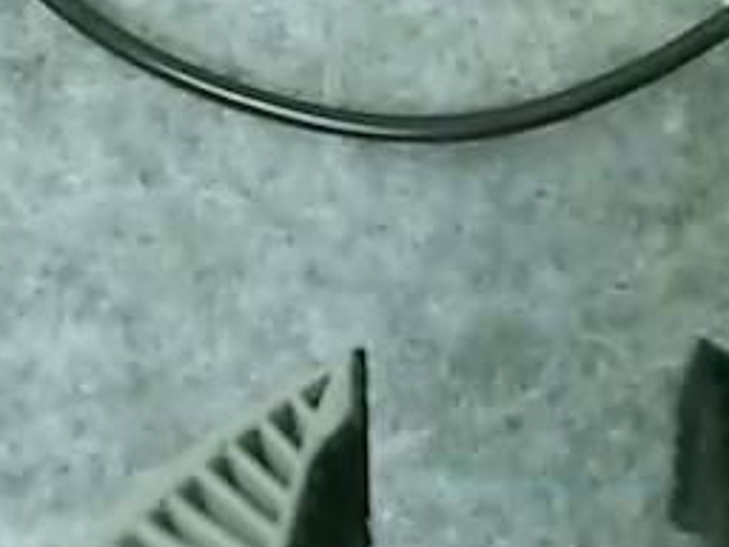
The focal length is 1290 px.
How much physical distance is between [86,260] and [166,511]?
0.127 ft

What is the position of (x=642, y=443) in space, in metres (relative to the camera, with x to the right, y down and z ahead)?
(0.027, 0.016, 0.125)

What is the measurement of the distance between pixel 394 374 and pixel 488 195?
2.0cm

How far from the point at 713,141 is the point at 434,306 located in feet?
0.10

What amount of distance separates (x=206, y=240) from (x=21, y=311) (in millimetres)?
20

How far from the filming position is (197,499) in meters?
0.10

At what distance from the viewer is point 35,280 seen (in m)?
0.13

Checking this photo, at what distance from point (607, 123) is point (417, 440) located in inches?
1.43

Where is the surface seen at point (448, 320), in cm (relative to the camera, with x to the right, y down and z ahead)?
(0.8, 0.5, 12.8)

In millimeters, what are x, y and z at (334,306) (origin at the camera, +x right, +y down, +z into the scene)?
(-3, 3, 129)

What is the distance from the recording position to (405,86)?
129 mm

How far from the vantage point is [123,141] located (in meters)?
0.13

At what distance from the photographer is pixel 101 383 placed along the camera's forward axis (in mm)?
132

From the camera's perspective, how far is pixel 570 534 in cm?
12.6

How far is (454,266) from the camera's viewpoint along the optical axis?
0.420 ft

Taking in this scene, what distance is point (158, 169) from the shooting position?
0.13m

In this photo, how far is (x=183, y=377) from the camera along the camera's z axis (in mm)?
131
